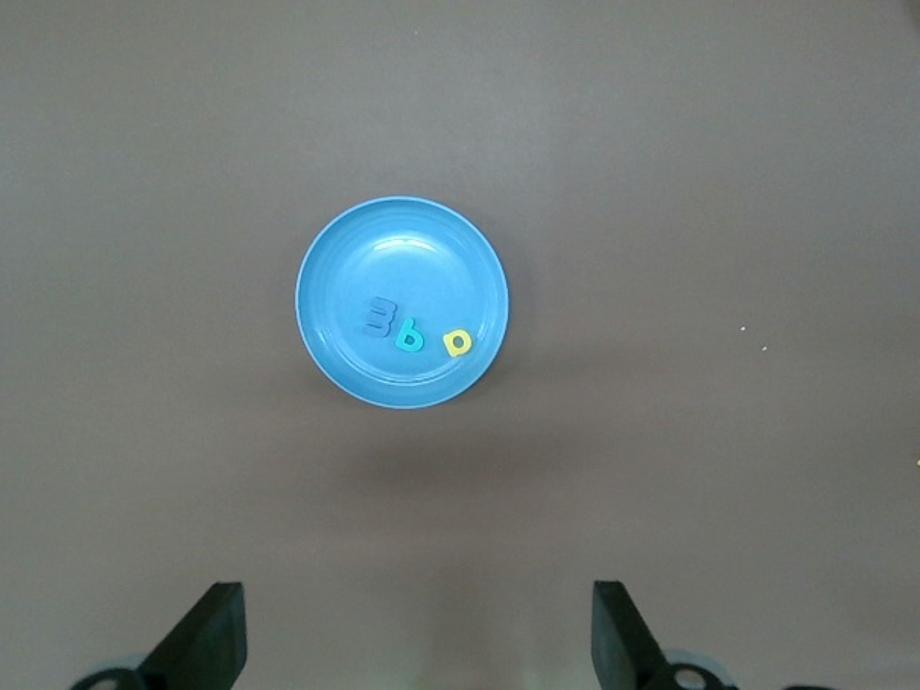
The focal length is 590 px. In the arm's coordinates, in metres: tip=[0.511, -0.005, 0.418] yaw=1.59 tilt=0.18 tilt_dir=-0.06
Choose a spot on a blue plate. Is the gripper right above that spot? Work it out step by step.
Blue plate: pixel (400, 303)
Spot straight below the gripper: (453, 320)
Offset right in the picture ≈ -0.050 m
Offset up in the picture ≈ 0.017 m
Picture right, in the arm's axes = (cos(yaw), sin(yaw)) = (cos(1.59), sin(1.59)) = (-0.019, 1.000)
Picture up, in the arm's axes = (-sin(yaw), cos(yaw)) = (-1.000, -0.019)
Move = offset right × picture right + offset up × picture up = -0.050 × (-0.019, 1.000) + 0.017 × (-1.000, -0.019) = (-0.016, -0.050) m
Target = tip + move = (0.511, -0.005) + (-0.016, -0.050) = (0.495, -0.055) m
Length of the move = √((-0.016)² + (-0.050)²) = 0.052 m
Lined up (within 0.02 m)? 0.052 ≥ 0.02, so no
